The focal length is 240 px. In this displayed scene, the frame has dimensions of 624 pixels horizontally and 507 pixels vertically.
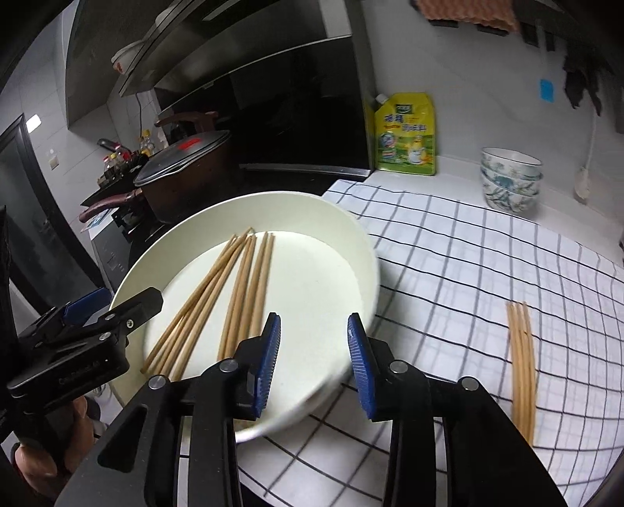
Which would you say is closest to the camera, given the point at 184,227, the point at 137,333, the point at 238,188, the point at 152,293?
the point at 152,293

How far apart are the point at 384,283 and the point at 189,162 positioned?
1.001 feet

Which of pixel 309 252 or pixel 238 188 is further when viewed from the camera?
pixel 238 188

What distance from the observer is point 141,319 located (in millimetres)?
120

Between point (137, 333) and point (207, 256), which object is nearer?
point (137, 333)

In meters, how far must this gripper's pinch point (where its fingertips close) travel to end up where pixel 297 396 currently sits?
0.080

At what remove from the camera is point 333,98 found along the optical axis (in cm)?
38.4

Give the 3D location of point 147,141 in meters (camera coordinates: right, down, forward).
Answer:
(-0.792, -0.595, 0.823)

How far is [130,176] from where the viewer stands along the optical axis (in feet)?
1.408

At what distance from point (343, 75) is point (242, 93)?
0.281 metres

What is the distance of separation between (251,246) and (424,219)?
0.248 meters

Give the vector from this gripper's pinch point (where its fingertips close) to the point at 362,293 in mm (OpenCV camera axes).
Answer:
(44, -12, 90)

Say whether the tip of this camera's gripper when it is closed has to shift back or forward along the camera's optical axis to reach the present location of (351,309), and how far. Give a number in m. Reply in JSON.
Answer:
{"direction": "forward", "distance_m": 0.091}

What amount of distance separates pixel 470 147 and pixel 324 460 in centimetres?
54.2

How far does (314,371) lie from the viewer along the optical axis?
184mm

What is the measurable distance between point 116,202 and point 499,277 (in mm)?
616

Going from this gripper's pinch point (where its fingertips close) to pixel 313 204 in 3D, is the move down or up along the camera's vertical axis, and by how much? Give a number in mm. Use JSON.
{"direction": "up", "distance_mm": 107}

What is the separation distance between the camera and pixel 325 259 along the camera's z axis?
0.890 ft

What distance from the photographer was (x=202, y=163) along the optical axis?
303mm

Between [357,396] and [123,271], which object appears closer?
[357,396]

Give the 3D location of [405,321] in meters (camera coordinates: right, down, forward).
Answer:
(0.092, 0.055, 0.223)

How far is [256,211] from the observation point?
312mm

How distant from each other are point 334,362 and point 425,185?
377 millimetres

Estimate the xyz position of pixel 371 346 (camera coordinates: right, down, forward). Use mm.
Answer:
(23, 32, 90)

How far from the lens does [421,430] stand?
1.93 inches

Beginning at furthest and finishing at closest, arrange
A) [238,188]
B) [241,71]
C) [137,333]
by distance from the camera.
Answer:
[241,71] → [238,188] → [137,333]

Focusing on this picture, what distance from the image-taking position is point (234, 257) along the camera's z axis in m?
0.296
